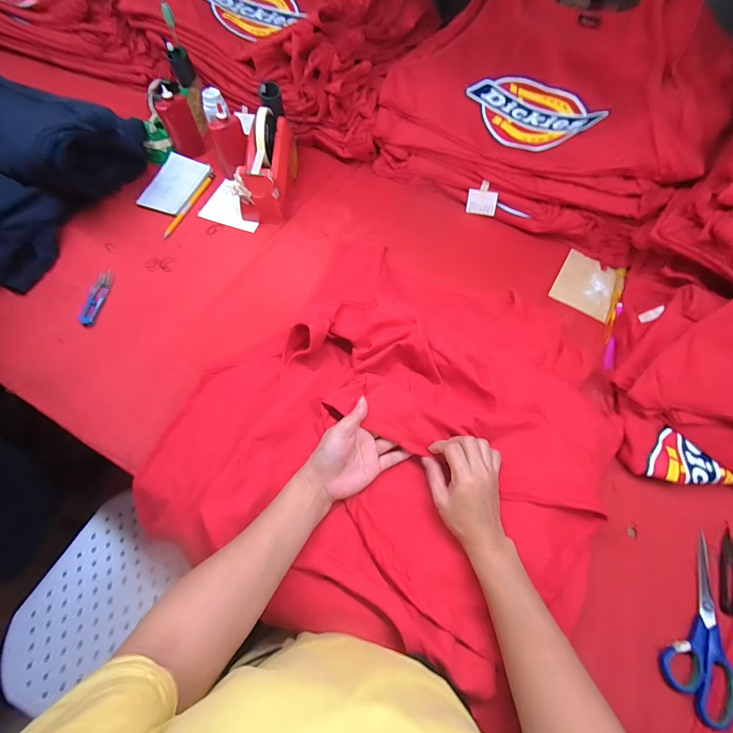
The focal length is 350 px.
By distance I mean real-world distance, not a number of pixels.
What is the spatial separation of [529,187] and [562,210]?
2.77 inches

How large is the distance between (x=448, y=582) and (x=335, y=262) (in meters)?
0.497

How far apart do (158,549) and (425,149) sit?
853 millimetres

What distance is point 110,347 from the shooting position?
532mm

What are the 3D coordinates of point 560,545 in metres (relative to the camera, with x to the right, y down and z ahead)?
(0.228, 0.210, 0.416)

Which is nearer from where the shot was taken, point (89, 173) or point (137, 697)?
point (137, 697)

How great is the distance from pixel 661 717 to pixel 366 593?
0.334 metres

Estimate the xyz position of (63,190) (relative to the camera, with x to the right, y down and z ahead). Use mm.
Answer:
(-495, -287, 579)

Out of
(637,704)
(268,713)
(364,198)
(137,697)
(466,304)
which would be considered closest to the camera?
(268,713)

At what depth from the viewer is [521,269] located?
625mm

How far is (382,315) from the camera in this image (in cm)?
48.5

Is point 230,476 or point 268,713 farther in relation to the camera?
point 230,476

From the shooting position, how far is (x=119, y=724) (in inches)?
8.21

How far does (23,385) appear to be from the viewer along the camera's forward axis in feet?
1.645

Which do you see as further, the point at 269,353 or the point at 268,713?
the point at 269,353

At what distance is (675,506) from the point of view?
1.528ft

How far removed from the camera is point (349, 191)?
69.6 cm

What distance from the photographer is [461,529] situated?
0.382m

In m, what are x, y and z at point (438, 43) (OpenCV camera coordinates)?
(0.135, -0.605, 0.665)

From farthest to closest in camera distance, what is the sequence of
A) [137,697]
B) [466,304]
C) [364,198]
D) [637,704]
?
[364,198] > [466,304] > [637,704] > [137,697]

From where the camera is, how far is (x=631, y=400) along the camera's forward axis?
1.581 feet

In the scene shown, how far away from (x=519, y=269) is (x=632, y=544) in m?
0.437

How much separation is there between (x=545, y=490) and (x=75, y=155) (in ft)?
2.727
